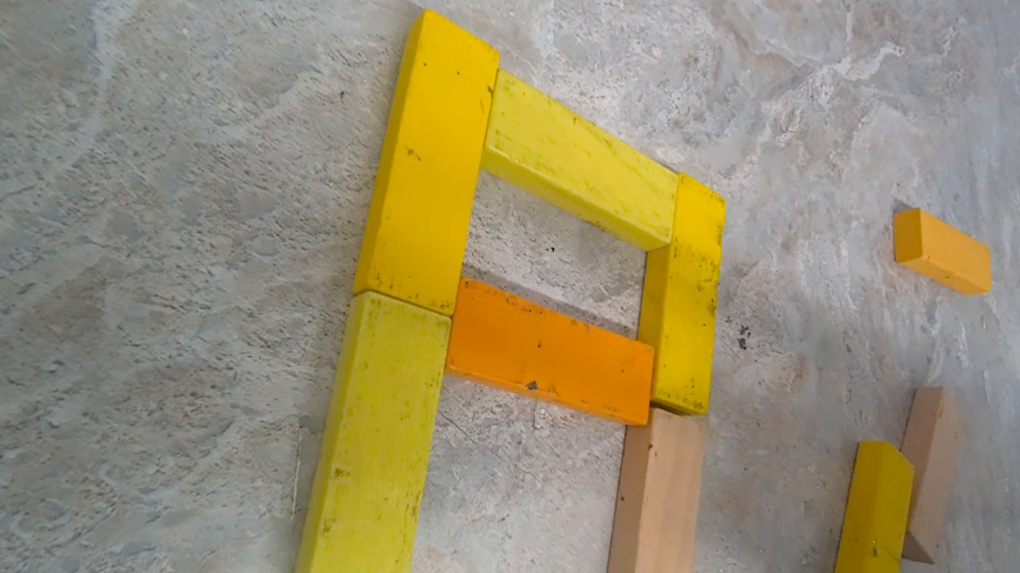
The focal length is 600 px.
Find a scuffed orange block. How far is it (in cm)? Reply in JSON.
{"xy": [931, 248], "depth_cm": 34.4}
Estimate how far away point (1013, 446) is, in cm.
40.3
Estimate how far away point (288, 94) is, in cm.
17.7
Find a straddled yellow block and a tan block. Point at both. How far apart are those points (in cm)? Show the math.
Straddled yellow block: pixel (361, 522), depth ≈ 16.0 cm
Tan block: pixel (931, 446), depth ≈ 31.9 cm
Difference across the image ≈ 27.1 cm
Depth difference = 31.9 - 16.0 = 15.9 cm
Straight-line distance = √(difference across the image² + depth difference²) = √(27.1² + 15.9²) = 31.4 cm
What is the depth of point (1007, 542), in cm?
38.3
